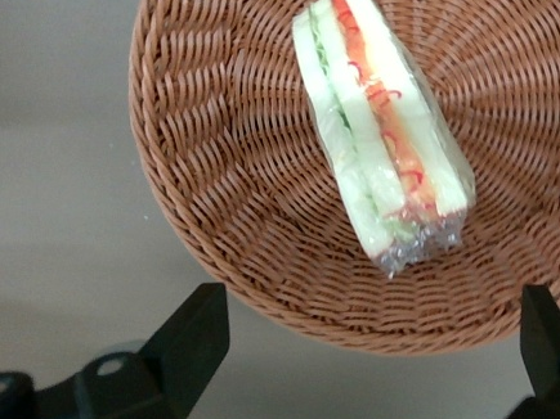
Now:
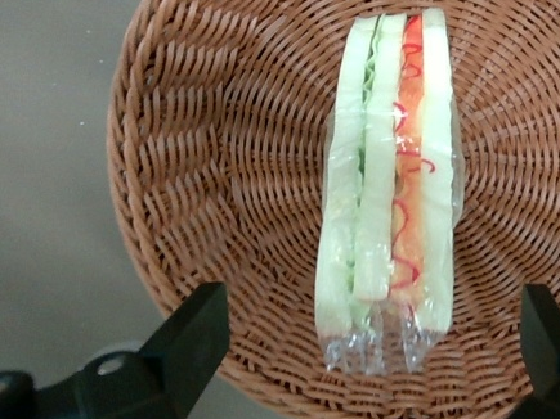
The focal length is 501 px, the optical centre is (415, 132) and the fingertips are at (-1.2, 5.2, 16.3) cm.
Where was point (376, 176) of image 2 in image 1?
[359, 122]
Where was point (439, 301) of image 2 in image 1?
[448, 186]
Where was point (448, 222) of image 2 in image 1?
[428, 124]
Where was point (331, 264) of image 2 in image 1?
[354, 202]
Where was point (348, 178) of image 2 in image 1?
[338, 135]
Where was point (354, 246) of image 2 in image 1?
[366, 182]
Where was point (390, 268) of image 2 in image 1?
[400, 183]
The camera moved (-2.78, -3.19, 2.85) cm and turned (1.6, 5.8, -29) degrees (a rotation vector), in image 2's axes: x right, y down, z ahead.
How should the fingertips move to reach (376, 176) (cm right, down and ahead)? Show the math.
Match in image 1: (359, 122)
Lens distortion: small
With the camera's turn undone = (359, 122) rotated by (-1.6, -5.8, 29) degrees = (318, 96)
Parallax in y = 96 − 176 = -80 px
Pixels from centre = 96 − 132 = -36 px
Depth = (focal length × move down − pixels from centre × move ahead) ÷ parallax = (501 × (-3.19) − (-36) × 2.85) ÷ (-80) = (-1598.19 − (-102.6)) ÷ (-80) = -1495.59 ÷ (-80) = 18.7 cm
Right of the camera = (x − centre x) × depth ÷ focal length = (376 − 415) × 18.7 ÷ 501 = -1.5 cm
Down from the camera = (y − centre y) × depth ÷ focal length = (176 − 132) × 18.7 ÷ 501 = 1.6 cm
Offset = (right, down, depth) − fingertips = (-1.5, 1.6, 18.7) − (-1.2, 5.2, 16.3) = (-0.3, -3.6, 2.4) cm
If I closed now, would that point be between the fingertips? no
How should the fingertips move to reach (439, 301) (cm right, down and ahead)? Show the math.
Match in image 1: (448, 186)
Lens distortion: small
With the camera's turn undone = (448, 186) rotated by (-1.6, -5.8, 29) degrees = (365, 196)
Parallax in y = 196 − 301 = -105 px
Pixels from centre = 196 − 132 = 64 px
Depth = (focal length × move down − pixels from centre × move ahead) ÷ parallax = (501 × (-3.19) − 64 × 2.85) ÷ (-105) = (-1598.19 − 182.4) ÷ (-105) = -1780.59 ÷ (-105) = 17.0 cm
Right of the camera = (x − centre x) × depth ÷ focal length = (439 − 415) × 17.0 ÷ 501 = 0.8 cm
Down from the camera = (y − centre y) × depth ÷ focal length = (301 − 132) × 17.0 ÷ 501 = 5.7 cm
Offset = (right, down, depth) − fingertips = (0.8, 5.7, 17.0) − (-1.2, 5.2, 16.3) = (2.0, 0.5, 0.7) cm
If I closed now, would that point be between the fingertips? maybe
